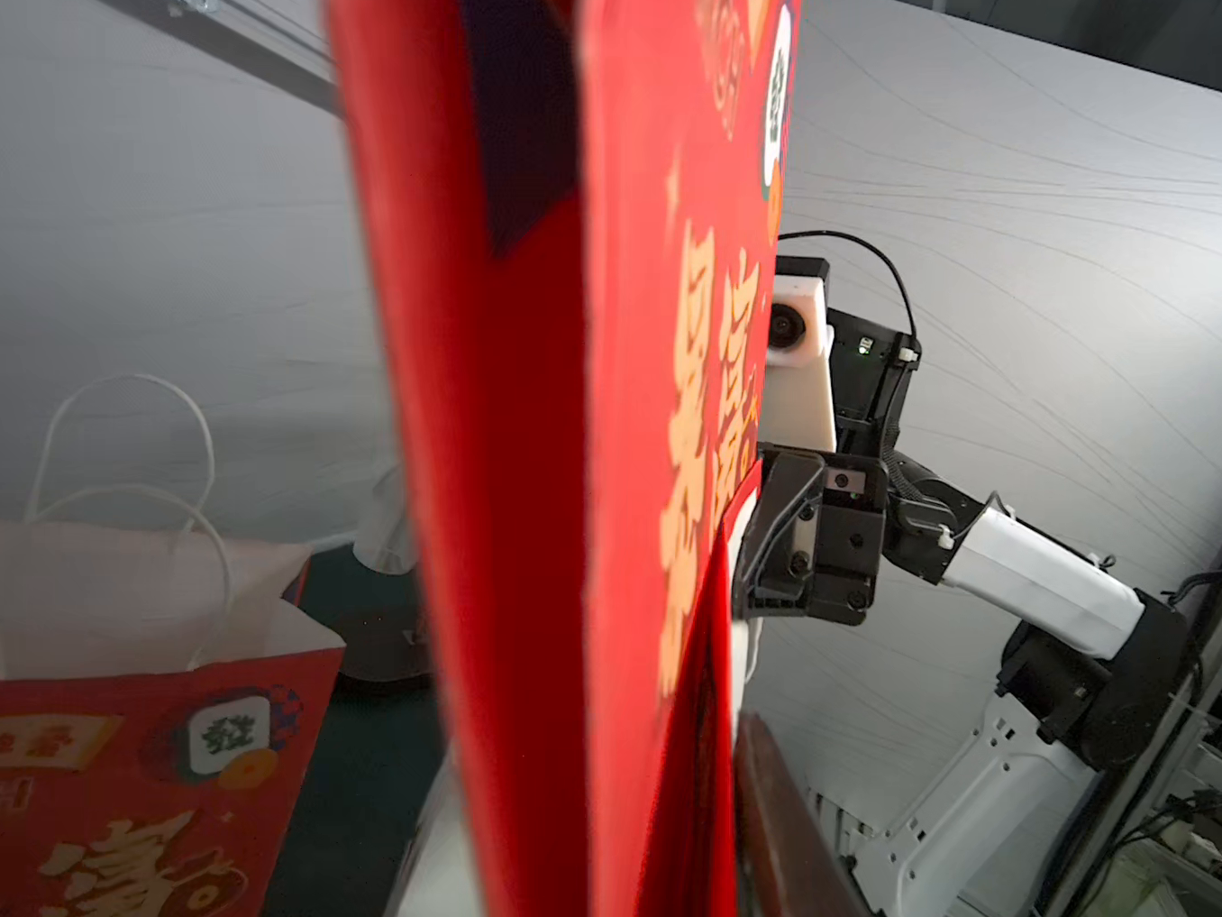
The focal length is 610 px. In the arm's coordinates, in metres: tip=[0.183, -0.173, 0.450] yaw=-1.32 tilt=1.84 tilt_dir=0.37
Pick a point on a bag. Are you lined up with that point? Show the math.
Bag: pixel (79, 682)
Where the gripper would land if lowered vertically: (680, 749)
Error right in the picture: about -0.204 m
Error up in the picture: about 0.154 m
Picture right, in the arm's axes = (cos(yaw), sin(yaw)) = (cos(-1.32), sin(-1.32)) = (0.248, -0.969)
Picture up, in the arm's axes = (-sin(yaw), cos(yaw)) = (0.969, 0.248)
Move = error right * picture right + error up * picture up = -0.204 * (0.248, -0.969) + 0.154 * (0.969, 0.248) = (0.099, 0.236) m
Goal = tip + move = (0.183, -0.173) + (0.099, 0.236) = (0.282, 0.063) m
Length of the move = sqrt(0.099^2 + 0.236^2) = 0.256 m
Lined up (within 0.02 m)? 0.256 >= 0.02, so no
